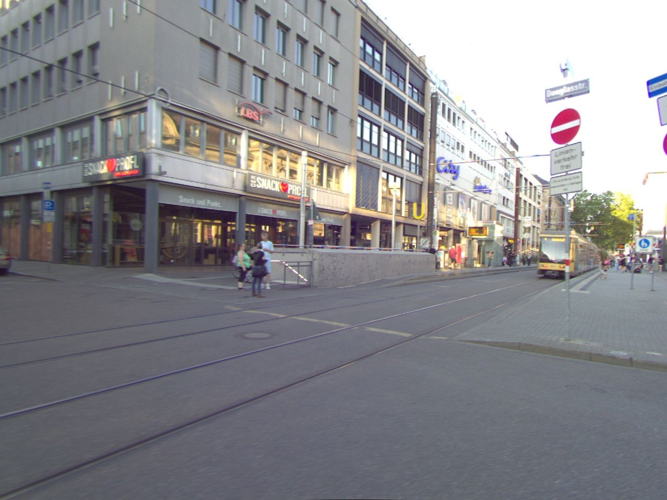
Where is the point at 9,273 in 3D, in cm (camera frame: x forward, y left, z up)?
(1878, 1404, -98)

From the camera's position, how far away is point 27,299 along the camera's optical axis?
1023 centimetres

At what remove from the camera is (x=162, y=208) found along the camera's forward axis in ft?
93.9

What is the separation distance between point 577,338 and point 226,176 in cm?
1834

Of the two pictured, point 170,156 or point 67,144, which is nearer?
point 170,156

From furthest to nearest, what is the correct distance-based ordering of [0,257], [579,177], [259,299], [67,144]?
[67,144], [0,257], [259,299], [579,177]

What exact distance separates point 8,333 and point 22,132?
980 inches

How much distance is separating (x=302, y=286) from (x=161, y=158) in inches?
352

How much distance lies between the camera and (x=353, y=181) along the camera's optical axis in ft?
99.8

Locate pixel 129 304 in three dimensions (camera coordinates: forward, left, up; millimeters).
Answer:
(9881, 4726, -1225)

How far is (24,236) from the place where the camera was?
86.3 ft

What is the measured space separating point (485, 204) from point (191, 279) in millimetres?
52995

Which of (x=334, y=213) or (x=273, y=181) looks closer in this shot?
(x=273, y=181)

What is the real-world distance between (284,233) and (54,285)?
1802cm

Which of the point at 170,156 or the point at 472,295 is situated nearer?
the point at 472,295

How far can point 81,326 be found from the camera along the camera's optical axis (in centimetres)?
748

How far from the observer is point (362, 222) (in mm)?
39515

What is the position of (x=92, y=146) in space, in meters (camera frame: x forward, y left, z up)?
(21.02, 11.78, 4.90)

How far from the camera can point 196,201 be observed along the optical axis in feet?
66.8

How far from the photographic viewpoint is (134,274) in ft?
56.2

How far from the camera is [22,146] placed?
26108 mm

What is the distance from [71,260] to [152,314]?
16978 mm

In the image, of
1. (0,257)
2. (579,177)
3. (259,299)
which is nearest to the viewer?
(579,177)
